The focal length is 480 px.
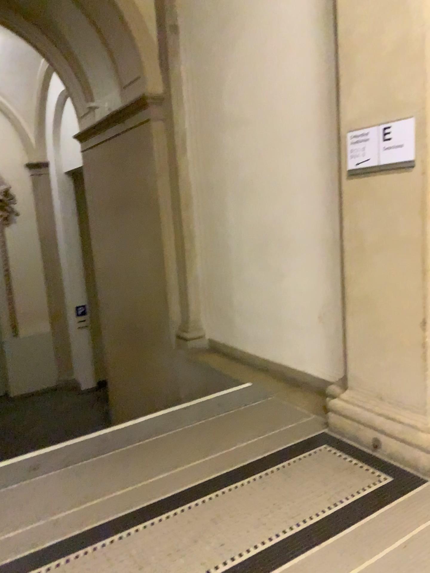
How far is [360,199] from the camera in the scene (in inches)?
106

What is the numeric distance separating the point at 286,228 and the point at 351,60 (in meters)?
1.38

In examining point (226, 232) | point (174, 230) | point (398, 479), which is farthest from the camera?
point (174, 230)

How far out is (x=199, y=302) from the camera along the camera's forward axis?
489 cm

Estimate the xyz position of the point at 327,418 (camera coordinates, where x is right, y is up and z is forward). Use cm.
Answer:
(72, -89, 305)

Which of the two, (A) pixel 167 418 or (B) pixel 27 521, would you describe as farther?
(A) pixel 167 418

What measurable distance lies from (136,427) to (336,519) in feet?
4.97

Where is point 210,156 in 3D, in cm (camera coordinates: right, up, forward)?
(-3, 116, 445)

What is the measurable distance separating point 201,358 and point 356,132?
9.17 feet

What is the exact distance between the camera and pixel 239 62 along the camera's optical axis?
155 inches

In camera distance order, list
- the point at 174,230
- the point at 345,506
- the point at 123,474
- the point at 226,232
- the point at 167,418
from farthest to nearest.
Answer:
the point at 174,230 → the point at 226,232 → the point at 167,418 → the point at 123,474 → the point at 345,506

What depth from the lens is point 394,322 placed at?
2619mm

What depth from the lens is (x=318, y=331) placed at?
353 cm

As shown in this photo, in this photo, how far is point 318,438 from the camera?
9.74 feet

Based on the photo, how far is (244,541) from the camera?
2.06 metres

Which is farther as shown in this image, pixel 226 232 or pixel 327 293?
pixel 226 232

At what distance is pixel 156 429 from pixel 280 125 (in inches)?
93.9

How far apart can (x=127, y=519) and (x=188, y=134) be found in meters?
3.56

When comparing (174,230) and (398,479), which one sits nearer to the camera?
(398,479)

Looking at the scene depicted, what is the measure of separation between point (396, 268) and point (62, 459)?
2241mm

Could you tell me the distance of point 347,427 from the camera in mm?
2893

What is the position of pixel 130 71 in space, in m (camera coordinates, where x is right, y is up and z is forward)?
(-0.84, 2.09, 4.77)

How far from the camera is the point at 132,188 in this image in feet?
16.1
